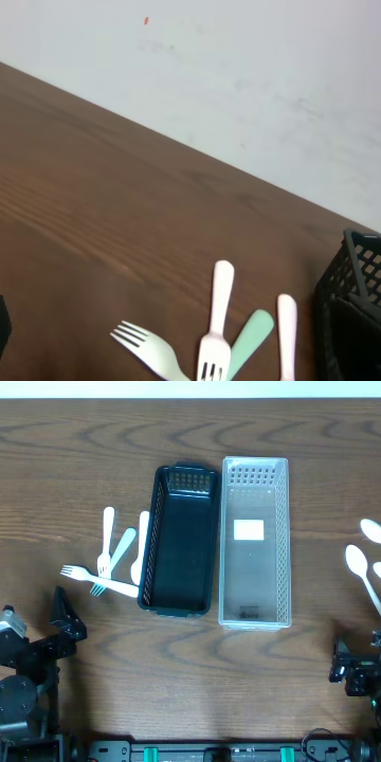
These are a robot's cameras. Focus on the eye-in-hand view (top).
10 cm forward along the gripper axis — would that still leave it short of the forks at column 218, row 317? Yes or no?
yes
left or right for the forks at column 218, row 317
right
